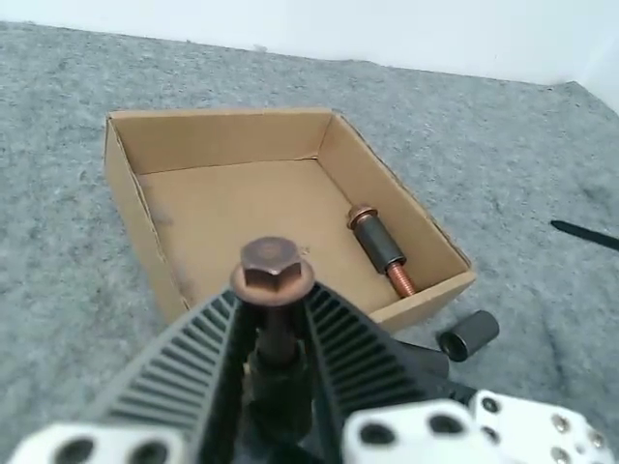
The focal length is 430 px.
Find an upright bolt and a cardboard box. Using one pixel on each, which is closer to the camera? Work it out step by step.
Upright bolt: at (272, 269), depth ≈ 10.1 cm
Cardboard box: at (220, 141), depth ≈ 26.8 cm
Depths: 10.1 < 26.8
Closer: upright bolt
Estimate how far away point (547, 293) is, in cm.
30.8
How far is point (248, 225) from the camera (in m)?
0.262
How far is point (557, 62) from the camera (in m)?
0.624
